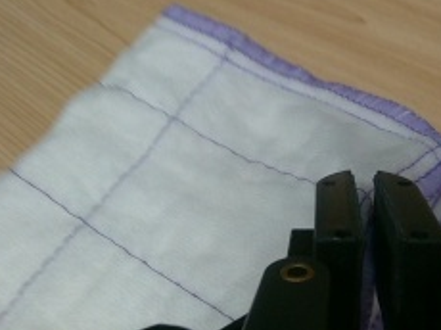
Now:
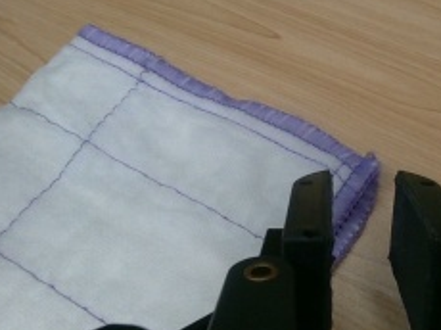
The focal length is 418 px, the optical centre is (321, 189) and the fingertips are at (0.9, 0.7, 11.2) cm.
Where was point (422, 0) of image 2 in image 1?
out of view
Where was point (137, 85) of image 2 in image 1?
[222, 63]
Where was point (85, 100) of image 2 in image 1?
[171, 78]
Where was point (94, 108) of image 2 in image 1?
[181, 86]
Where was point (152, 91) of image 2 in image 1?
[237, 69]
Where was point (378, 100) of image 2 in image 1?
out of view
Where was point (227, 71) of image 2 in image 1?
[312, 56]
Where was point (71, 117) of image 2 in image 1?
[159, 95]
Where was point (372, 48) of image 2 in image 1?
out of view
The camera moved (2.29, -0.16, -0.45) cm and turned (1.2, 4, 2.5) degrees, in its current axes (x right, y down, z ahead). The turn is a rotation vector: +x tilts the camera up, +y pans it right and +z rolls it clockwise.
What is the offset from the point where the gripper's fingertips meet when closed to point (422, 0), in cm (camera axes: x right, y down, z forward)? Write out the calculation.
Match in image 1: out of view, so can't triangulate
Estimated depth ~ 20.3 cm
Right of the camera = (x - centre x) * depth / focal length = (422 - 321) * 20.3 / 418 = 4.9 cm
Down from the camera = (y - centre y) * depth / focal length = (0 - 189) * 20.3 / 418 = -9.2 cm
Offset = (right, down, depth) - fingertips = (4.9, -9.2, 20.3) - (0.9, 0.7, 11.2) = (4.0, -9.9, 9.1) cm
Between the fingers? no
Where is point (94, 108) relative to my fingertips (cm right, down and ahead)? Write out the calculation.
Match in image 1: (181, 86)
Lens distortion: small
With the camera's turn undone = (181, 86) rotated by (-1.2, -4, -2.5) degrees = (144, 100)
Disparity in x = 144 - 94 = 50 px
Pixels from centre = 144 - 321 = -177 px
Depth = (focal length * move right - pixels from centre * move ahead) / disparity = (418 * 2.29 - (-177) * (-0.45)) / 50 = (957.22 - 79.65) / 50 = 877.57 / 50 = 17.6 cm
Right of the camera = (x - centre x) * depth / focal length = (94 - 321) * 17.6 / 418 = -9.6 cm
Down from the camera = (y - centre y) * depth / focal length = (108 - 189) * 17.6 / 418 = -3.4 cm
Offset = (right, down, depth) - fingertips = (-9.6, -3.4, 17.6) - (0.9, 0.7, 11.2) = (-10.5, -4.1, 6.4) cm
Between the fingers? no
